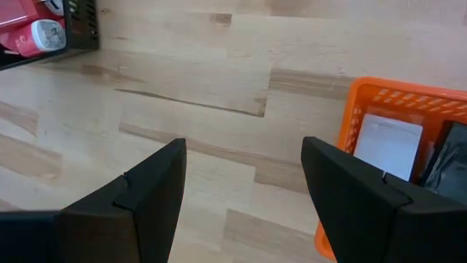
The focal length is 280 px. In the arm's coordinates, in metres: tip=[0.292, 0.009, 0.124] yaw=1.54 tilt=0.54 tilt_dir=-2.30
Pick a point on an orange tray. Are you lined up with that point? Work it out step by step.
Orange tray: pixel (424, 105)
Where the gripper would land: (305, 126)
Gap right in the picture ≈ 0.079 m
Gap up in the picture ≈ 0.018 m
Picture right, in the arm's axes = (cos(yaw), sin(yaw)) = (cos(1.54), sin(1.54)) = (0.031, 1.000)
Picture up, in the arm's axes = (-sin(yaw), cos(yaw)) = (-1.000, 0.031)
Move = gap right × picture right + gap up × picture up = 0.079 × (0.031, 1.000) + 0.018 × (-1.000, 0.031) = (-0.016, 0.080) m
Goal = tip + move = (0.292, 0.009) + (-0.016, 0.080) = (0.276, 0.089) m
Length of the move = √((-0.016)² + 0.080²) = 0.082 m
Lined up (within 0.02 m)? 0.082 ≥ 0.02, so no
